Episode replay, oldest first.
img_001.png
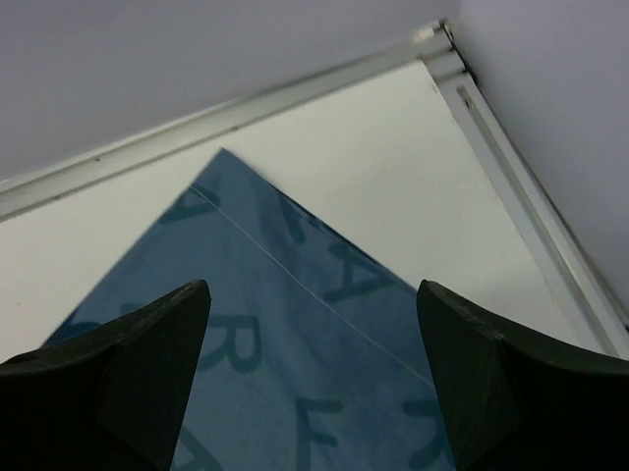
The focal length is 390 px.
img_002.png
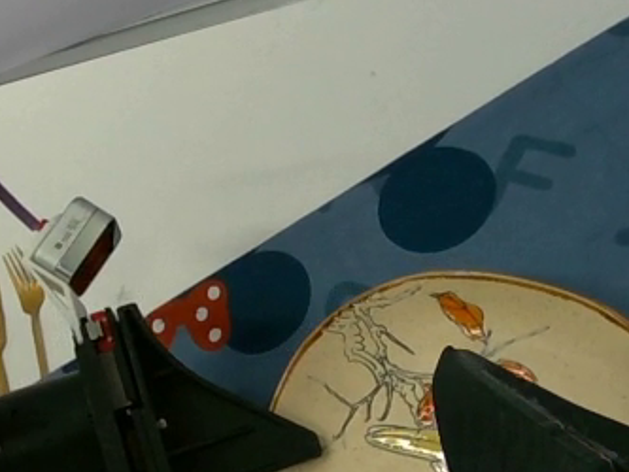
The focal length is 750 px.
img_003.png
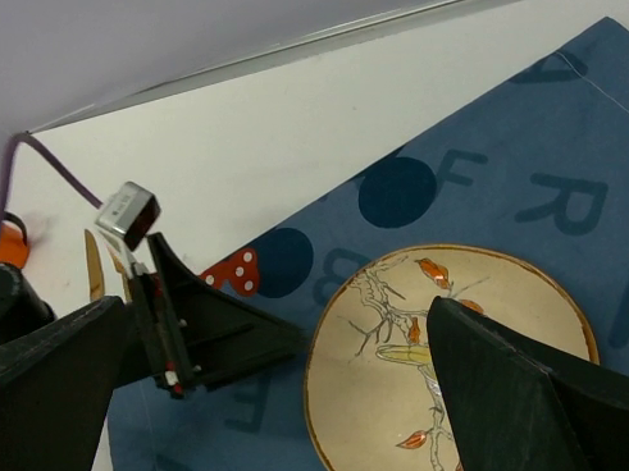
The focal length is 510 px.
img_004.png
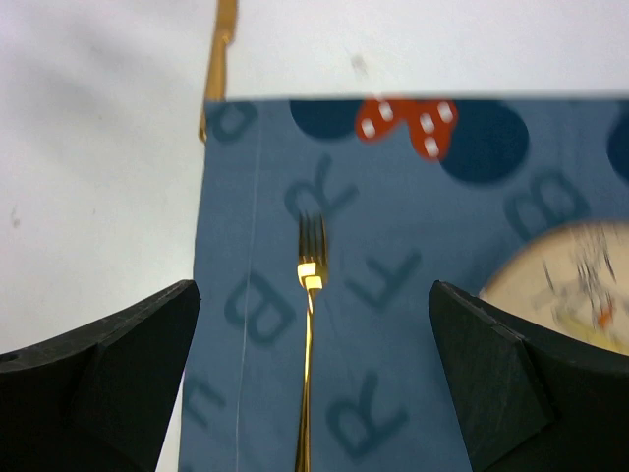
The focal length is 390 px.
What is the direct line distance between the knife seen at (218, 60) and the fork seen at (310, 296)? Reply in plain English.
roughly 23.0 cm

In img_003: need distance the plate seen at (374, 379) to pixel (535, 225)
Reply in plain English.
16.7 cm

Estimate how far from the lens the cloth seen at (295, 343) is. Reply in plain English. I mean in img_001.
The cloth seen at (295, 343) sits about 30.6 cm away.

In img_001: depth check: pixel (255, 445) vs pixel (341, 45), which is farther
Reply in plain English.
That would be pixel (341, 45).

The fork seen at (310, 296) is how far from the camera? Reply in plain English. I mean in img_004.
30.9 cm, roughly.

